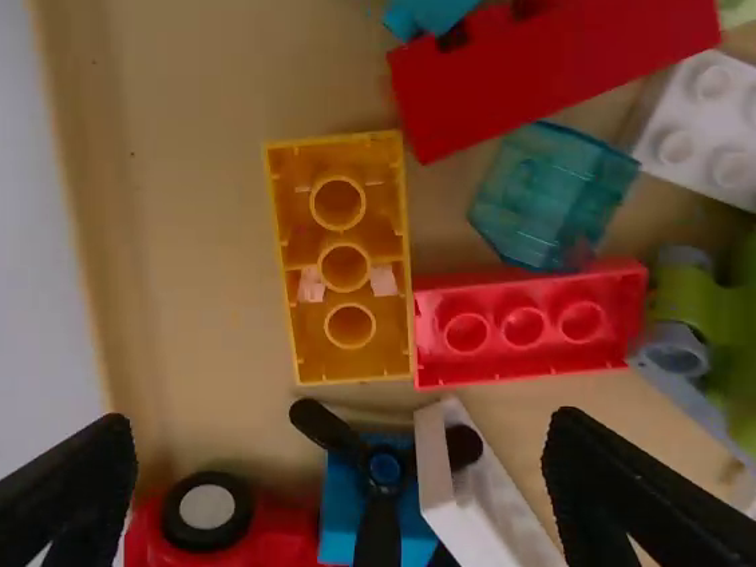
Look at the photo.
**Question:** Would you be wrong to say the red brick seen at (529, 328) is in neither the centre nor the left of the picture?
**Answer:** No.

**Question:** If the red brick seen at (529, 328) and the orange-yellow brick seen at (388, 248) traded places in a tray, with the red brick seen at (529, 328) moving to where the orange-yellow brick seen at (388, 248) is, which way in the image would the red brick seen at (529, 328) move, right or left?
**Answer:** Left.

